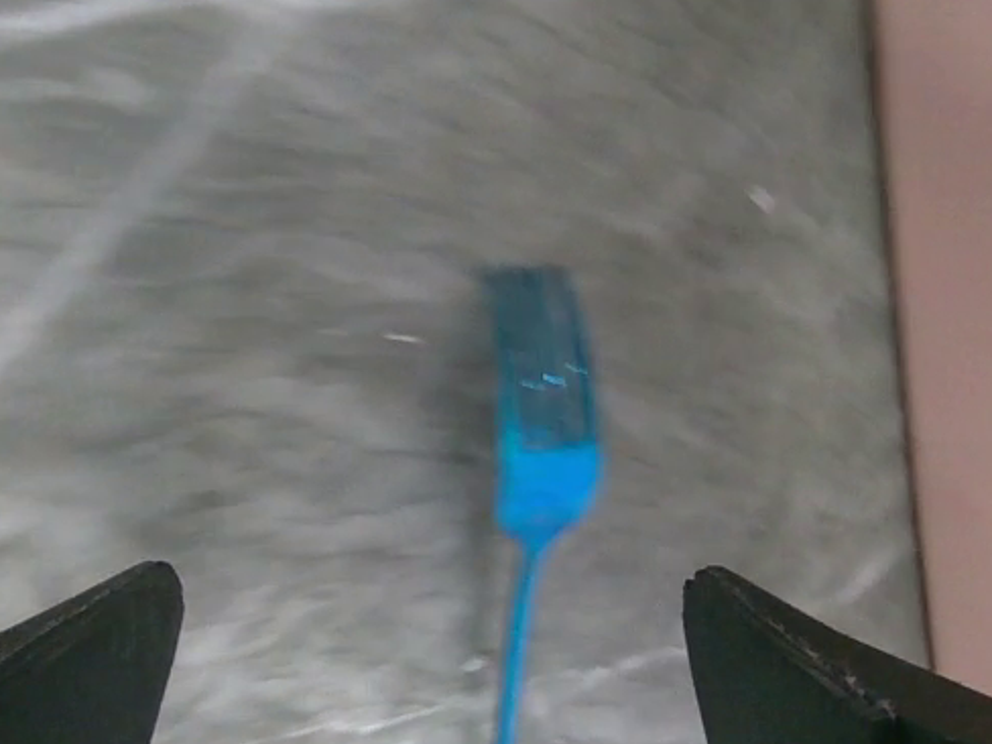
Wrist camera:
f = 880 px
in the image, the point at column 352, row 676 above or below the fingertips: Below.
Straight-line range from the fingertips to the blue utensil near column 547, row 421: 0.050 metres.
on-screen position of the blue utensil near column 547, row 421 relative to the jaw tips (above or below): Above.
